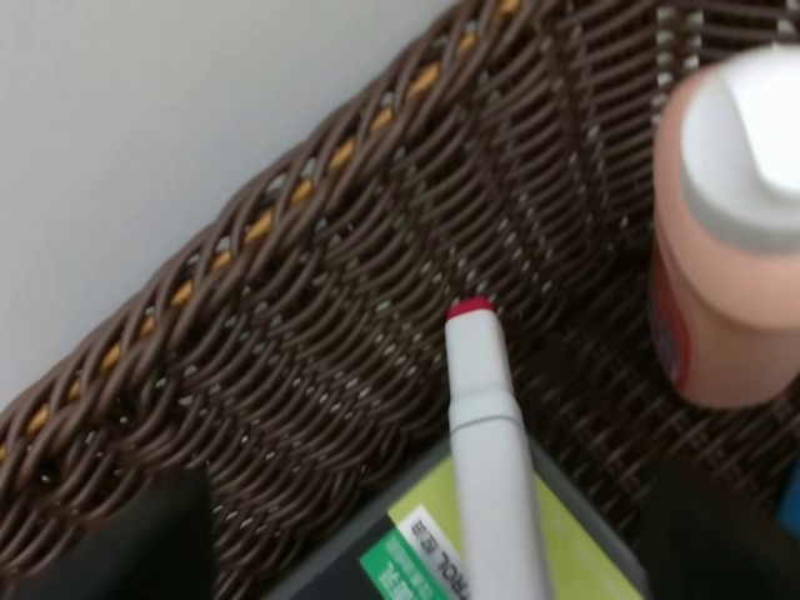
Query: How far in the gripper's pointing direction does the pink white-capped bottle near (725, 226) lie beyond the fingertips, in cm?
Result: about 0.6 centimeters
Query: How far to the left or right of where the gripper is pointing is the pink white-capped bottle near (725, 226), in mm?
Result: right by 44 millimeters
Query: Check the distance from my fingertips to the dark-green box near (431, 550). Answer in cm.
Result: about 5.9 centimeters
